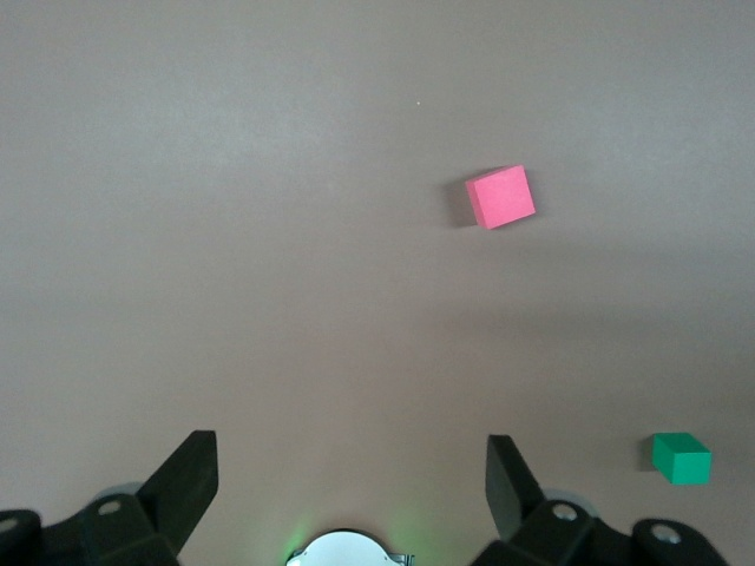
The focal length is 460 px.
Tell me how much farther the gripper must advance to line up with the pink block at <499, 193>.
About 0.382 m
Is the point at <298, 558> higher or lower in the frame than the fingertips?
Lower
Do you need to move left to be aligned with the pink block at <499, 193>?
No
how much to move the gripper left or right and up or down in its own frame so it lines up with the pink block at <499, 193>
0.148 m right and 0.139 m up
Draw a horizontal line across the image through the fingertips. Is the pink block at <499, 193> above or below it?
Above
